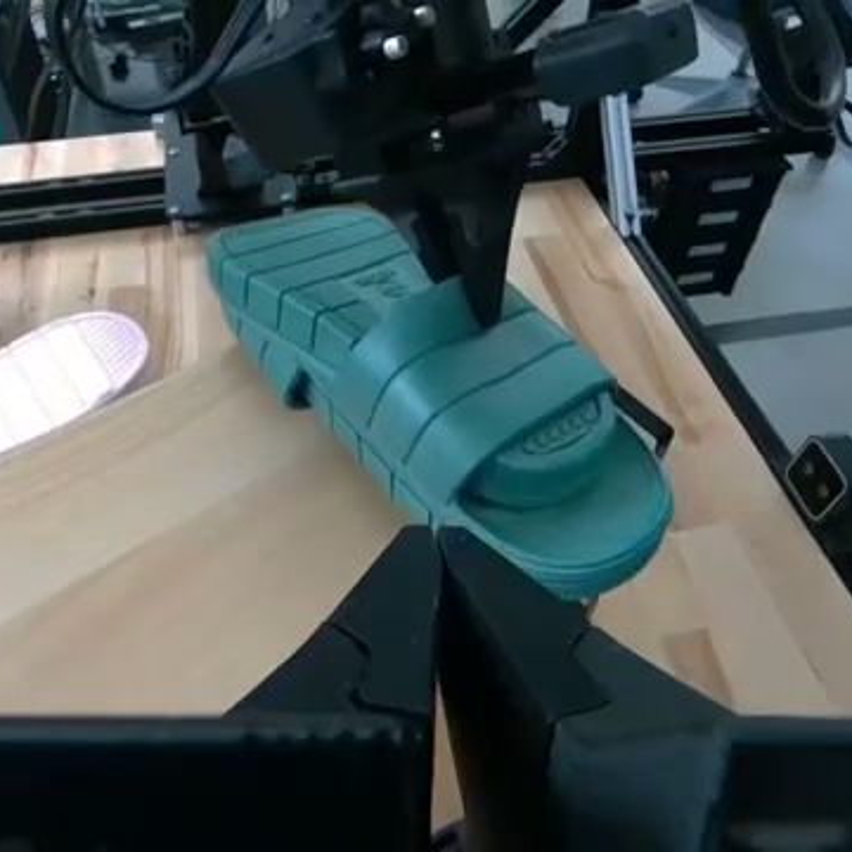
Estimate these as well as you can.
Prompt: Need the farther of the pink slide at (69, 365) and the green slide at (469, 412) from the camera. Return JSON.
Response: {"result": "pink slide"}

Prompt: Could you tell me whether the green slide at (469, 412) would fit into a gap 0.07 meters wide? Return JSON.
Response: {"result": false}

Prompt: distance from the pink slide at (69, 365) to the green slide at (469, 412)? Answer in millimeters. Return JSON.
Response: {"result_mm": 357}

